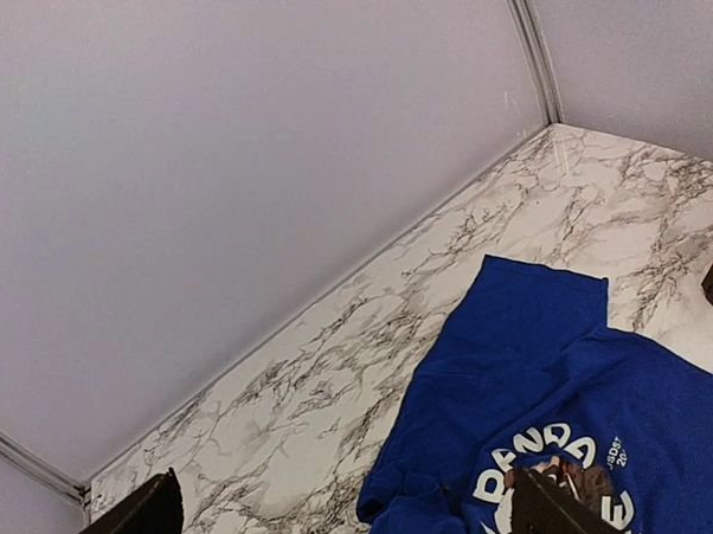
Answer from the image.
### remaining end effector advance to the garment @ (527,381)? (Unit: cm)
22.5 cm ahead.

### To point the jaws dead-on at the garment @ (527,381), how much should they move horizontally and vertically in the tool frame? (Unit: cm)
Shift 17.9 cm right and 14.0 cm down.

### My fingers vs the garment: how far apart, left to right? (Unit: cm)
Around 17.9 cm right.

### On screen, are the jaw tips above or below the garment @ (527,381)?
The jaw tips appear below the garment @ (527,381) in the picture.

